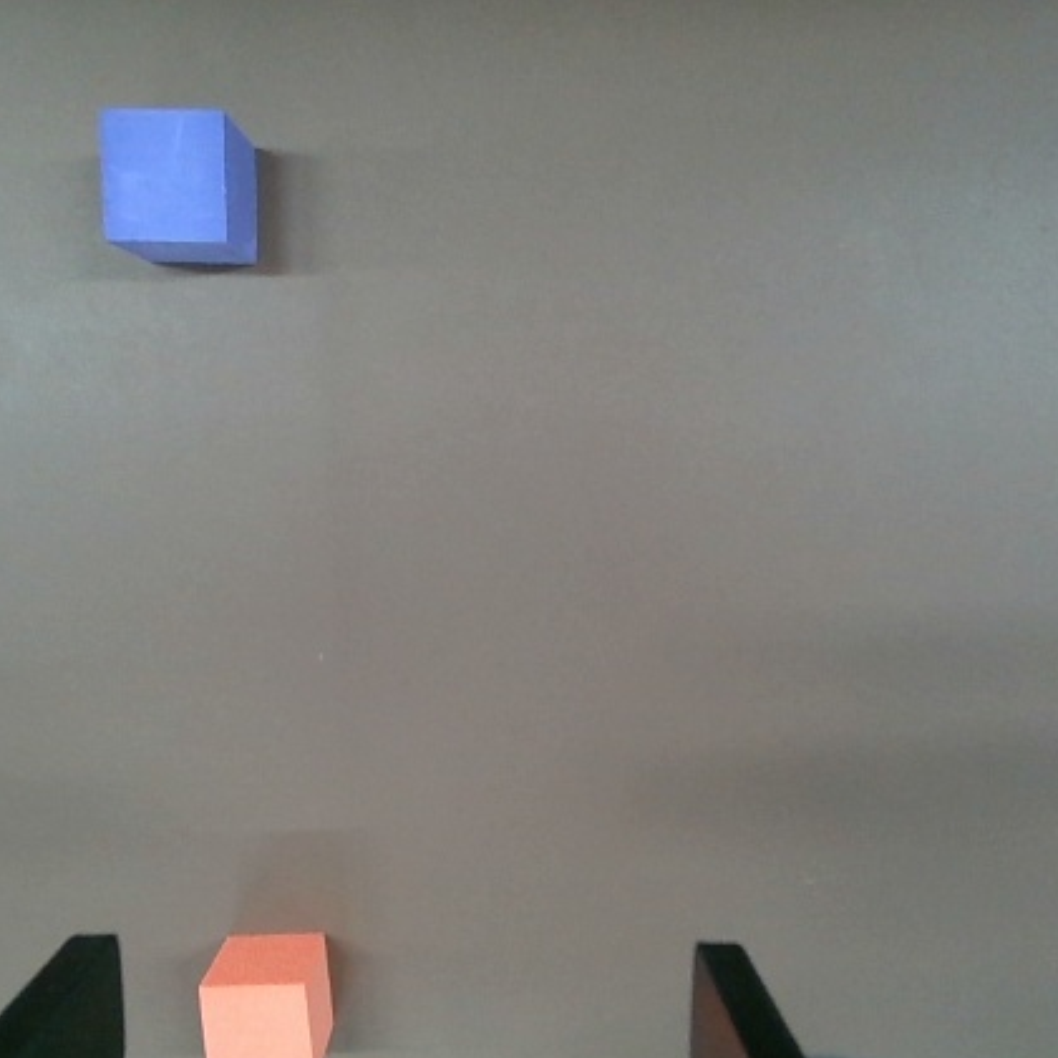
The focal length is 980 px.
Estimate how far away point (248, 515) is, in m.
0.55
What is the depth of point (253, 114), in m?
0.51
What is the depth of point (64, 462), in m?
0.55
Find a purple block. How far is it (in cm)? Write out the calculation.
Pixel: (177, 185)
Opposite edges: (102, 187), (258, 187)
Size in the image = 258 - 102 = 156 px
True size ≈ 7.8 cm
Depth = focal length × true size / size in the image = 980 × 7.8 / 156 = 49.0 cm
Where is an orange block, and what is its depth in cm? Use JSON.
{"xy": [265, 1011], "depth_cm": 54.0}
